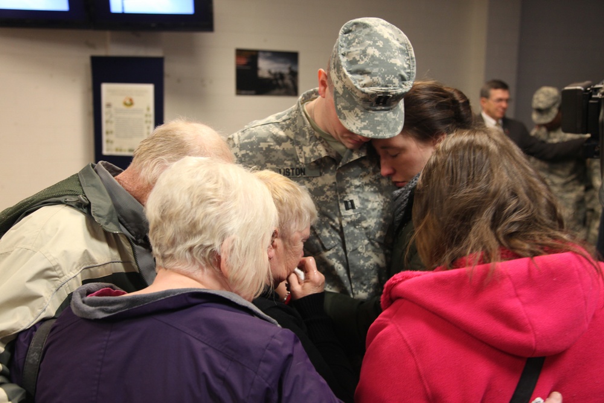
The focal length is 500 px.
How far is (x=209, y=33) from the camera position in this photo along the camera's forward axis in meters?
4.11

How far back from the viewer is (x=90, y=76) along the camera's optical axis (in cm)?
393

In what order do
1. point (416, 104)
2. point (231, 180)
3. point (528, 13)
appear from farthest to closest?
point (528, 13), point (416, 104), point (231, 180)

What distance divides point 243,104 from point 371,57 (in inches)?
110

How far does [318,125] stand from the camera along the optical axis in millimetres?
1881

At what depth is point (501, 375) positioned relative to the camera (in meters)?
0.96

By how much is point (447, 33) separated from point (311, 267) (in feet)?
12.4

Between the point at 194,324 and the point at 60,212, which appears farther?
the point at 60,212

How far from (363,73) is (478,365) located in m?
0.99

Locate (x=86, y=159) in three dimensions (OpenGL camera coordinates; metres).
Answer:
(-1.73, 0.33, -3.99)

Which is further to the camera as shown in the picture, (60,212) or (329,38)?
(329,38)

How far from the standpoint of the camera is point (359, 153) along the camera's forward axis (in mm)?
1862

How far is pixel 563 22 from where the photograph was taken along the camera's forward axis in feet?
16.8

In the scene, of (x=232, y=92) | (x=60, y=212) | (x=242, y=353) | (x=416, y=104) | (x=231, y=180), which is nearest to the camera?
(x=242, y=353)

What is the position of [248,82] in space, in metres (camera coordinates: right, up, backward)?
(-0.46, 1.01, -4.25)

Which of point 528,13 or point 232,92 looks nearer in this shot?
point 232,92

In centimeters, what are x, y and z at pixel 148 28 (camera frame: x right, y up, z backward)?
(-113, 128, -367)

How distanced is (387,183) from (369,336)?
871 mm

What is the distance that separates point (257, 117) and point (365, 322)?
294cm

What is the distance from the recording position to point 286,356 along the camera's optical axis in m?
0.93

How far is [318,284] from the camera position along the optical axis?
1.64 metres

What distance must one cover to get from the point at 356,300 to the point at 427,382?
0.78 meters

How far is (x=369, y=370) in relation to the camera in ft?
3.50
